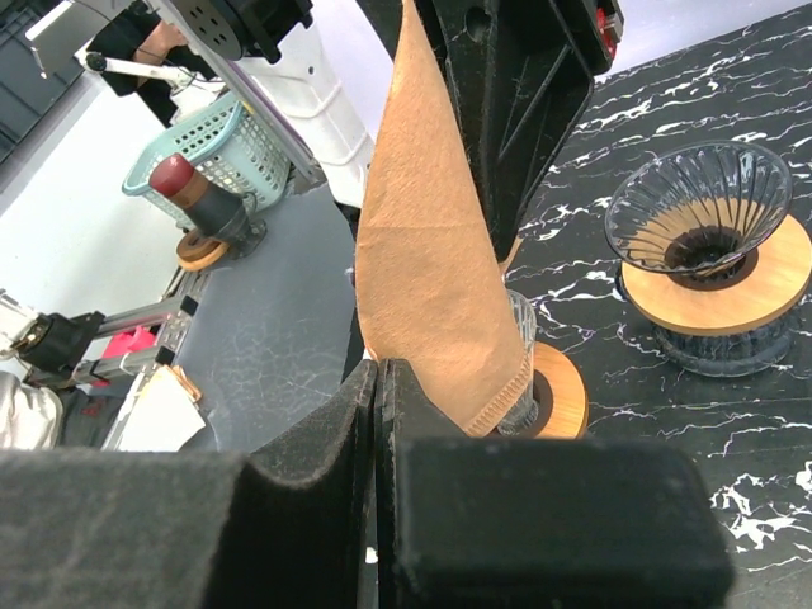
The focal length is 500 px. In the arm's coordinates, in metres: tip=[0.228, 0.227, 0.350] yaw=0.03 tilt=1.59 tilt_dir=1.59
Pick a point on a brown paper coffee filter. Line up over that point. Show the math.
Brown paper coffee filter: at (433, 297)
Going straight down, the gripper lands at: (379, 365)
Offset right in the picture ~ 0.022 m
Offset up in the picture ~ 0.011 m
Picture right, in the arm's axes = (cos(yaw), sin(yaw)) = (cos(0.03), sin(0.03)) = (1.000, 0.030)
Picture up, in the arm's axes = (-sin(yaw), cos(yaw)) = (-0.030, 1.000)
Move = offset right * picture right + offset up * picture up = 0.022 * (1.000, 0.030) + 0.011 * (-0.030, 1.000) = (0.022, 0.012) m
Target = tip + move = (0.228, 0.227) + (0.022, 0.012) = (0.250, 0.239) m
Distance to move = sqrt(0.022**2 + 0.012**2) = 0.025 m
Lined up already (within 0.02 m)? 0.025 >= 0.02, so no
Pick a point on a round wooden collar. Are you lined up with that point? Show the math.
Round wooden collar: at (733, 310)
Going straight down, the gripper lands at: (379, 365)
Offset right in the picture ~ 0.149 m
Offset up in the picture ~ 0.128 m
Picture right, in the arm's axes = (cos(yaw), sin(yaw)) = (cos(0.03), sin(0.03)) = (1.000, 0.030)
Picture up, in the arm's axes = (-sin(yaw), cos(yaw)) = (-0.030, 1.000)
Move = offset right * picture right + offset up * picture up = 0.149 * (1.000, 0.030) + 0.128 * (-0.030, 1.000) = (0.145, 0.132) m
Target = tip + move = (0.228, 0.227) + (0.145, 0.132) = (0.373, 0.359) m
Distance to move = sqrt(0.145**2 + 0.132**2) = 0.196 m
Lined up (within 0.02 m)? 0.196 >= 0.02, so no
